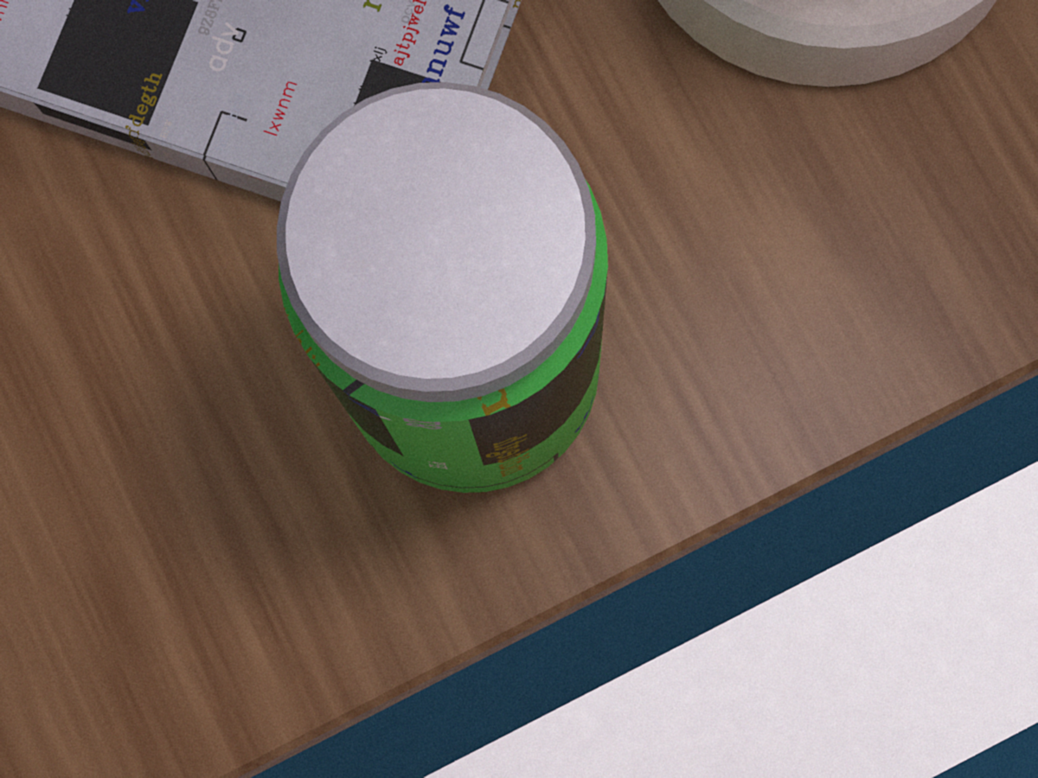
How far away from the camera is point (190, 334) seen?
0.468 m

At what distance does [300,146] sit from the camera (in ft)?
1.502

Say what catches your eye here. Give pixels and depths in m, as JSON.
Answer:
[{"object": "jar", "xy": [448, 282], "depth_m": 0.333}]

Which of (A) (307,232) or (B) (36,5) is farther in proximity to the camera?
(B) (36,5)

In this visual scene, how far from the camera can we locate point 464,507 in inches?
18.03

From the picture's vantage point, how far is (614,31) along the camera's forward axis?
1.575ft

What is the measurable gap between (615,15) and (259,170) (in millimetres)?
103

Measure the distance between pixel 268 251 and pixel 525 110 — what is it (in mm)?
148

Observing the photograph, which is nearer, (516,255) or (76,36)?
(516,255)

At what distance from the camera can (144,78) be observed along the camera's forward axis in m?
0.462

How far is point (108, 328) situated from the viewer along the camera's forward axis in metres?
0.469

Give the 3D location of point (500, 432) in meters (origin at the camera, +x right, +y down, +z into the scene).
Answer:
(-0.004, 0.009, 0.372)

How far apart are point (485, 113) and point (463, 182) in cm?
1.4

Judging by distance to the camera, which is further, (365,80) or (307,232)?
(365,80)

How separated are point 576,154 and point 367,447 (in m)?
0.094

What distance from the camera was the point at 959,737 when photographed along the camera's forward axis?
0.524 feet

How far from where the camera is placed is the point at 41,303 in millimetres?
471

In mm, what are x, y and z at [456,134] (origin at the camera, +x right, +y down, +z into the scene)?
(-12, -47, 338)
